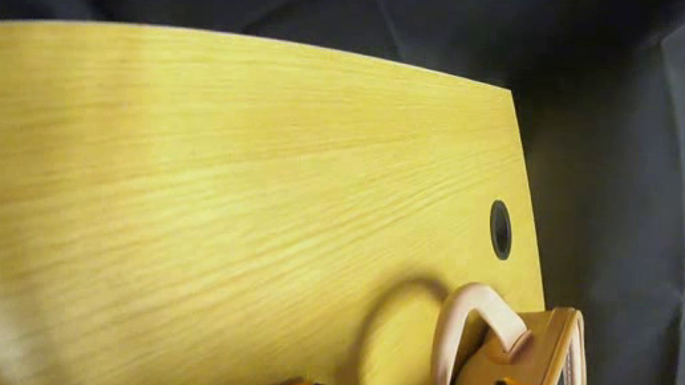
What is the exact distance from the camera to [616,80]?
33.5 cm

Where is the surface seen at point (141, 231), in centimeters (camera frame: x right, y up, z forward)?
(-5.2, -1.1, 9.9)

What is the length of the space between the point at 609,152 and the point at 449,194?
232 millimetres

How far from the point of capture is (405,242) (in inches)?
7.83

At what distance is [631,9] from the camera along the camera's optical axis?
0.304 metres

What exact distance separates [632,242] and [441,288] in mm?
280

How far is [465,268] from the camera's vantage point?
0.255m

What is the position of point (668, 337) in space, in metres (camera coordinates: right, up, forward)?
(0.363, -0.190, 0.345)

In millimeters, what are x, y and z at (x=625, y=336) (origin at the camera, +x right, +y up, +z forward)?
(320, -190, 377)

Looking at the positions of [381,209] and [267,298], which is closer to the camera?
[267,298]

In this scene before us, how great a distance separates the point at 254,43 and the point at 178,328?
0.104 m

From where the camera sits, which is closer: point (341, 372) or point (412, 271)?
point (341, 372)

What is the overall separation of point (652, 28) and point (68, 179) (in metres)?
0.453

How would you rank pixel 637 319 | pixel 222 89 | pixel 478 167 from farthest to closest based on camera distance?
pixel 637 319
pixel 478 167
pixel 222 89

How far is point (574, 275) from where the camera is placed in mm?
407

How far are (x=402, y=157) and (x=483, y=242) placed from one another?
12.3 centimetres

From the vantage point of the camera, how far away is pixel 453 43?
1.423 feet

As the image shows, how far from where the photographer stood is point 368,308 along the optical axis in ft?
0.552

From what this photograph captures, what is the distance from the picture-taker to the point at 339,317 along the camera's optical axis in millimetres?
154

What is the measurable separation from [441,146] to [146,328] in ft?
0.653

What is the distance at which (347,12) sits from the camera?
1.553 feet

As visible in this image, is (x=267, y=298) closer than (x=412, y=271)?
Yes

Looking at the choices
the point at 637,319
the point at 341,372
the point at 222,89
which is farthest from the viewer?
the point at 637,319
